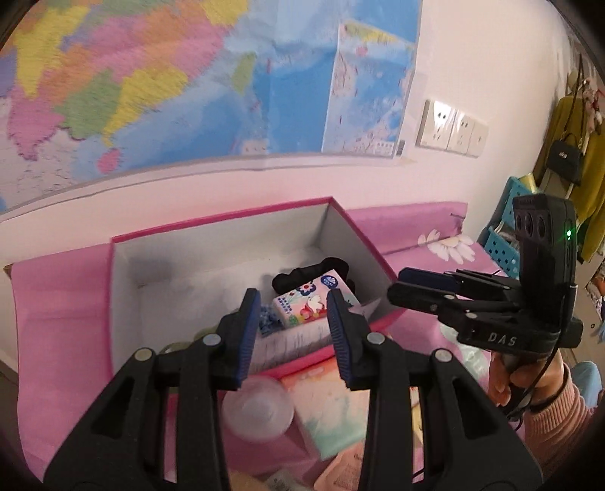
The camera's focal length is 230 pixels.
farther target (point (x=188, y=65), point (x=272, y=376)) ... point (x=188, y=65)
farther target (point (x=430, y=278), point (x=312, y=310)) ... point (x=312, y=310)
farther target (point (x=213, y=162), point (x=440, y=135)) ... point (x=440, y=135)
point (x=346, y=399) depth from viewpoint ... 6 inches
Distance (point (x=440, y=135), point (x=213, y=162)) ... 15 inches
